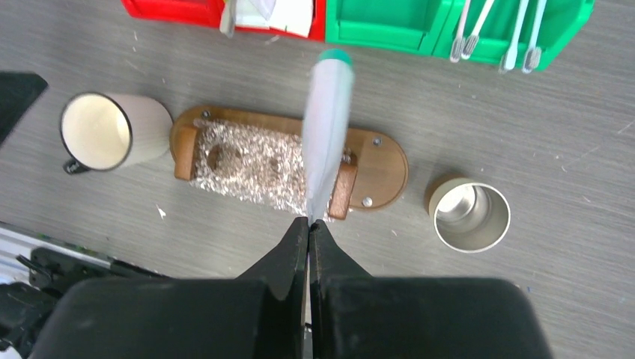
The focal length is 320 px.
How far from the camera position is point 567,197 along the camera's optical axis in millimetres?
404

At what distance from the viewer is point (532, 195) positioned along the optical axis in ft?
1.343

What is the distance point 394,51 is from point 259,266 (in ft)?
1.228

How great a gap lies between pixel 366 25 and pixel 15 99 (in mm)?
315

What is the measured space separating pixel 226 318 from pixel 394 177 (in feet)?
1.261

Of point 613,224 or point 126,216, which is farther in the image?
point 126,216

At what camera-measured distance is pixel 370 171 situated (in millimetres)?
402

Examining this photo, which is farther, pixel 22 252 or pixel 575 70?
pixel 22 252

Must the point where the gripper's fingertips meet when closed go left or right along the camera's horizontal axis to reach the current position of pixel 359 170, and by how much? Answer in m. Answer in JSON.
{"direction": "right", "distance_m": 0.059}

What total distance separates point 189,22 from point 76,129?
182 millimetres

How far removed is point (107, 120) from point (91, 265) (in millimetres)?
264

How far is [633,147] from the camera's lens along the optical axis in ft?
1.256

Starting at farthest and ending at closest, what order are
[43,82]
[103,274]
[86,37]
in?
1. [103,274]
2. [86,37]
3. [43,82]

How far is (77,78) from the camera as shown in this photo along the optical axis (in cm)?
45.0

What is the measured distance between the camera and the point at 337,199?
33.1 cm

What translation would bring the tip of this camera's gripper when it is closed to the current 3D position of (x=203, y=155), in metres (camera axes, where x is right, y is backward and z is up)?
(-0.117, -0.202, 0.049)

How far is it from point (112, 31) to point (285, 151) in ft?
1.004

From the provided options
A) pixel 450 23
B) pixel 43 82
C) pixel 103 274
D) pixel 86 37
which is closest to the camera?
pixel 43 82

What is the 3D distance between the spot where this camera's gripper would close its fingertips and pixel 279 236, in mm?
325

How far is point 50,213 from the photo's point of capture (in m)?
0.507

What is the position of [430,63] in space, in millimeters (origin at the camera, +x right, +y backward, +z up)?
(142, -390, 146)

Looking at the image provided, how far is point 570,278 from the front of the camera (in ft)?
1.400

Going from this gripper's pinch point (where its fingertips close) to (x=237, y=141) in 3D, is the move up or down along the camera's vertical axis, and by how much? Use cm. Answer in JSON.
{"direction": "up", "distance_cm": 6.3}

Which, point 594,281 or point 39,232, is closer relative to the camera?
point 594,281

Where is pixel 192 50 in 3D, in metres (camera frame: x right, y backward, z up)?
(-0.159, -0.422, 0.175)

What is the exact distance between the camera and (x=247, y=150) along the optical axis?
349 mm

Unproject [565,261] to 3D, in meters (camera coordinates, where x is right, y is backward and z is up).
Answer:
(0.333, -0.422, -0.103)
